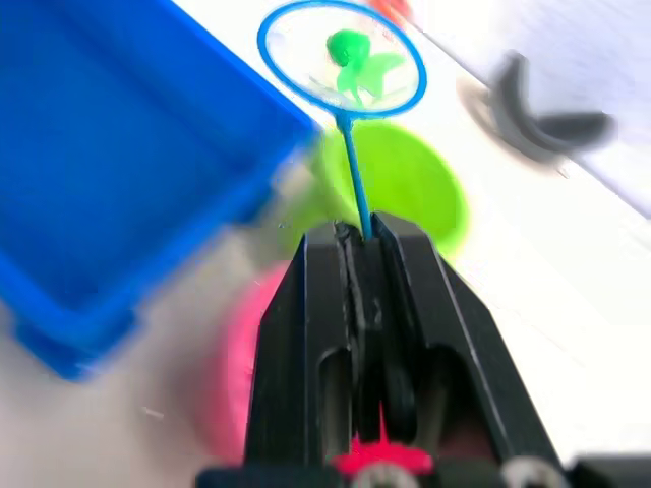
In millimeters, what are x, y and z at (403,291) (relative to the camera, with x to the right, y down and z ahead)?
(12, 8, 64)

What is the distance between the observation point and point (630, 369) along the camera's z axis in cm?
38.1

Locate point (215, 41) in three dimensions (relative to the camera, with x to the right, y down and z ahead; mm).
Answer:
(-73, -131, 259)

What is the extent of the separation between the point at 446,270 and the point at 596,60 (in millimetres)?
609

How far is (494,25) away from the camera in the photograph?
1.800 ft

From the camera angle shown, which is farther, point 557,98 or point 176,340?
point 557,98

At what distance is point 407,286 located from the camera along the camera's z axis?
64 mm

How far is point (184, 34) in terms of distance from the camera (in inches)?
10.34

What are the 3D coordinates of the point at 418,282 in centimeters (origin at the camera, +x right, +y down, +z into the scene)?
(1.5, 0.7, 6.4)

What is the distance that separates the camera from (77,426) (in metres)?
0.194

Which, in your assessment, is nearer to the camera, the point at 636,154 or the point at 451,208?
the point at 451,208

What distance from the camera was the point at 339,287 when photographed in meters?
0.064

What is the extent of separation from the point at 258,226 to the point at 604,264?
412mm

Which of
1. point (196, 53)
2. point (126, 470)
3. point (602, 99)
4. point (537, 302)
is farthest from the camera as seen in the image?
point (602, 99)

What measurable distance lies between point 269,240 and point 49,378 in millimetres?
151

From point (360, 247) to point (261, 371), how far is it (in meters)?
0.030

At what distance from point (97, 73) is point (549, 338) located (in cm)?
44.3

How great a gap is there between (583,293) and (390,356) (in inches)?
17.60

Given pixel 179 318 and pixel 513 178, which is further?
pixel 513 178

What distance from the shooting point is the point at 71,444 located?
0.189 meters

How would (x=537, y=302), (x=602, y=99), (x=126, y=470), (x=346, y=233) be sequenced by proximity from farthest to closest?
1. (x=602, y=99)
2. (x=537, y=302)
3. (x=126, y=470)
4. (x=346, y=233)

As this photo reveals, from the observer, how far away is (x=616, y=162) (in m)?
0.573

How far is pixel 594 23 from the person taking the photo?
496 millimetres
